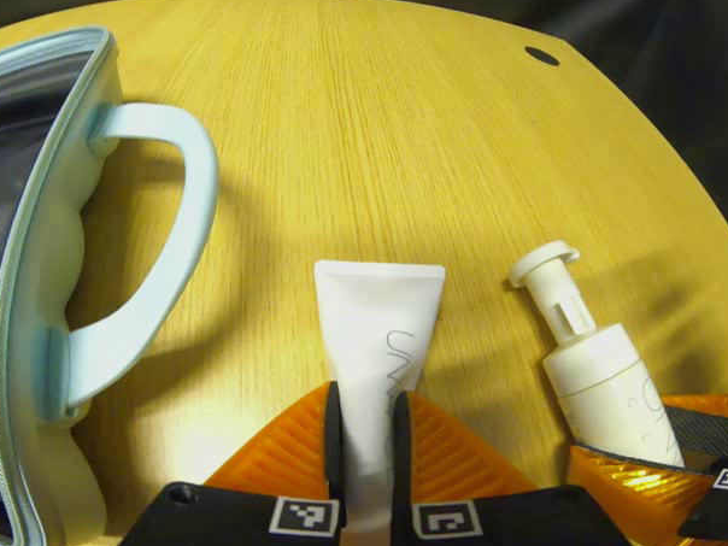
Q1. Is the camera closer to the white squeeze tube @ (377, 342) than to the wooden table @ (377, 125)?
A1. yes

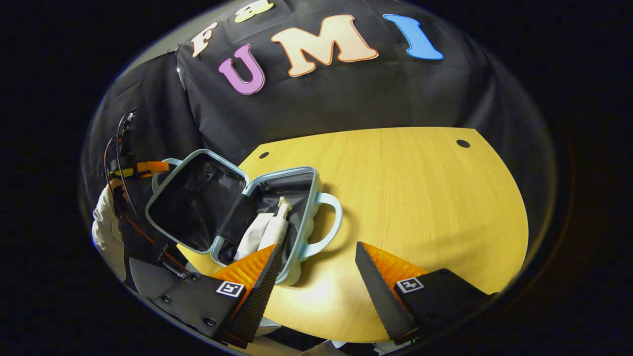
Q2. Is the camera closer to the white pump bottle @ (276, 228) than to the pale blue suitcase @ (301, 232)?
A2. no

